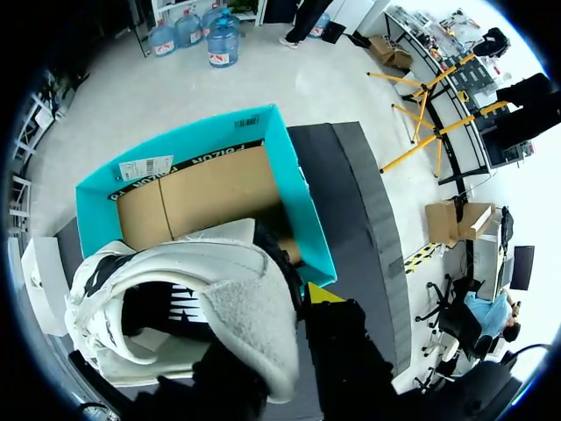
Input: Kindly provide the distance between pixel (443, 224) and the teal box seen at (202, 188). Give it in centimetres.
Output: About 187.5 cm, straight-line.
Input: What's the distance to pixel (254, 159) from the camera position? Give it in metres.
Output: The camera is 0.382 m from pixel (254, 159).
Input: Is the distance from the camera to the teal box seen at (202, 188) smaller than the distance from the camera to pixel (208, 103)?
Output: Yes.
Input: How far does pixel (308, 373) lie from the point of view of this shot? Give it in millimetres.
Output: I'd say 372 mm.
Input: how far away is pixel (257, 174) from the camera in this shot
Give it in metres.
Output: Somewhere near 0.381 m.
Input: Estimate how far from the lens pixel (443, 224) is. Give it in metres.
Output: It's about 1.318 m away.
